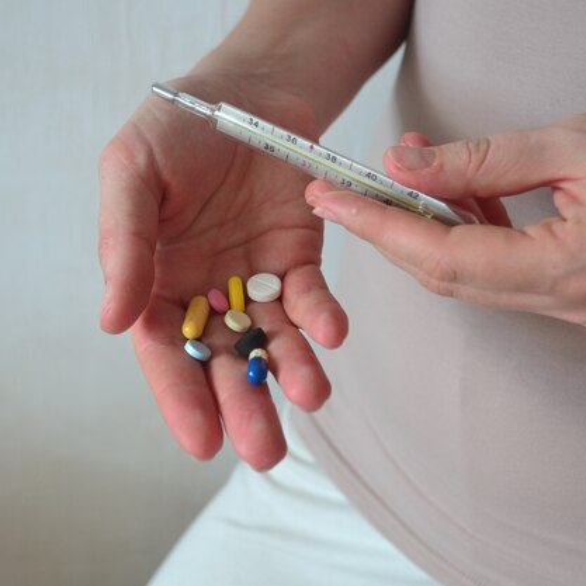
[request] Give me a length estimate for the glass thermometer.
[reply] Around 120 millimeters.
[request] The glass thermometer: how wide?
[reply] Around 10 millimeters.
